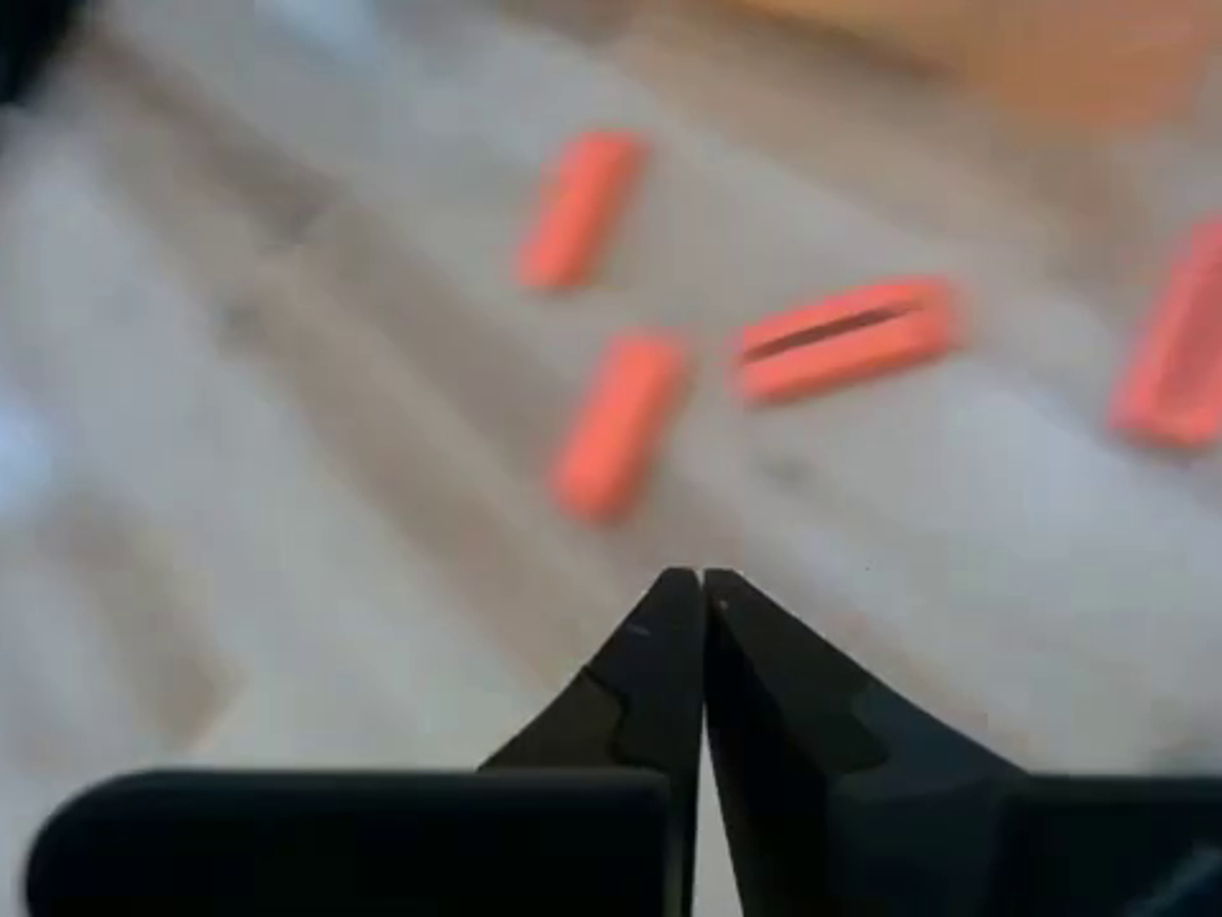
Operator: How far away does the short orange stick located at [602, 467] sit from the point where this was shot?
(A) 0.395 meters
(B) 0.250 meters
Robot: (B) 0.250 meters
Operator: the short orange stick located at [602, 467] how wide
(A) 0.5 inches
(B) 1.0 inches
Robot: (B) 1.0 inches
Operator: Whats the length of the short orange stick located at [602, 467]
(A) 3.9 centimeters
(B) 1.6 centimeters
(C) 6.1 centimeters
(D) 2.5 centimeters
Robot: (C) 6.1 centimeters
